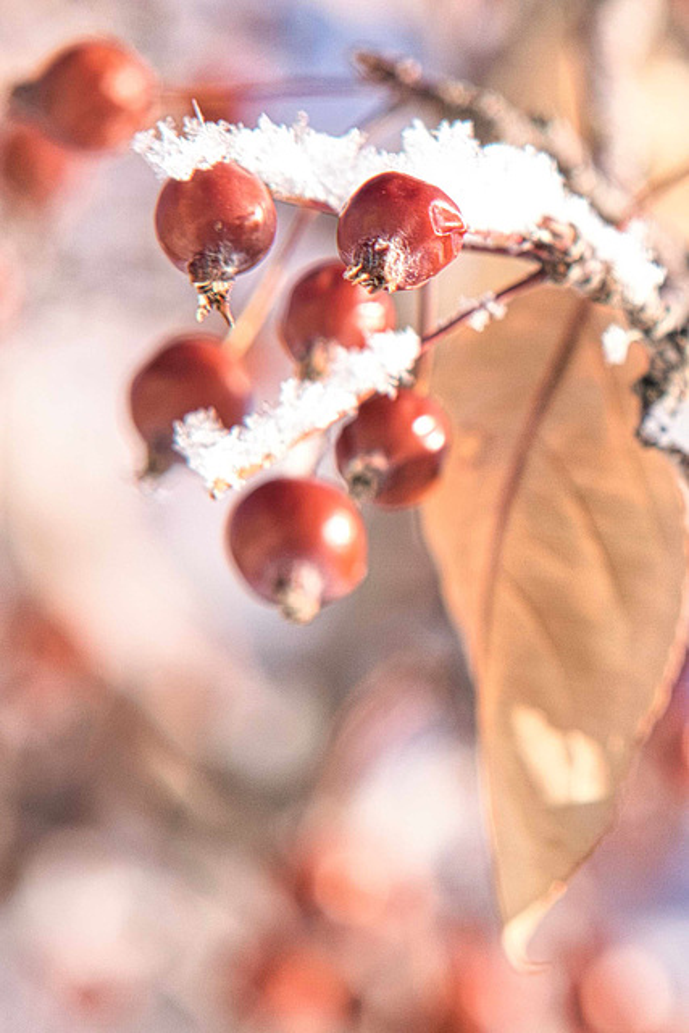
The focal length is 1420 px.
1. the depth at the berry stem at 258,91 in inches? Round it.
Estimated at 5 inches.
